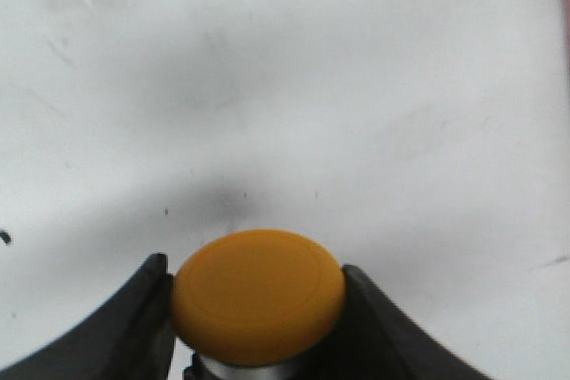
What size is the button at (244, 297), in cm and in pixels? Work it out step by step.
Real size ~ 3.8 cm
Endpoints: (172, 297), (344, 297)
Size in pixels = 344 - 172 = 172 px
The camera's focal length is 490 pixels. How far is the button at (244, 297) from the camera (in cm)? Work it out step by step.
Distance = focal length * real size / size in pixels = 490 * 3.8 / 172 = 10.8 cm
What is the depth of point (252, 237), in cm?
12.6
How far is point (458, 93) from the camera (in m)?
0.204
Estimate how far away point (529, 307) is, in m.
0.221
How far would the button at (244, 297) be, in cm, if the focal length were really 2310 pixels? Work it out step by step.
Distance = focal length * real size / size in pixels = 2310 * 3.8 / 172 = 51.0 cm
